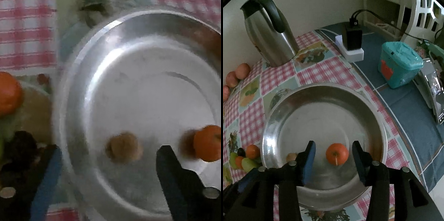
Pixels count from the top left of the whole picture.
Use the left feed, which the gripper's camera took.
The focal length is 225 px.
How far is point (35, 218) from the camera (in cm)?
7.3
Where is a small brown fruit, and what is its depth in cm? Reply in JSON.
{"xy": [124, 147], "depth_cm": 18.4}
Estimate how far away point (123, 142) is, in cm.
18.5
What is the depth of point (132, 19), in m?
0.20
